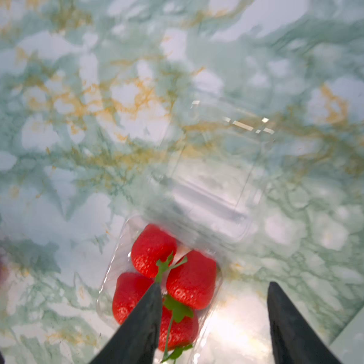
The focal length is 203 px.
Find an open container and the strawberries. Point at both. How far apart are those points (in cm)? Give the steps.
Open container: pixel (124, 233), depth ≈ 20.8 cm
Strawberries: pixel (151, 248), depth ≈ 17.3 cm
Difference in the image plane ≈ 3.8 cm
Depth difference = 20.8 − 17.3 = 3.5 cm
Straight-line distance = √(difference in the image plane² + depth difference²) = √(3.8² + 3.5²) = 5.2 cm
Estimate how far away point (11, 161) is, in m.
0.25
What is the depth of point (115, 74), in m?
0.21
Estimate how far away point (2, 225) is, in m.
0.25
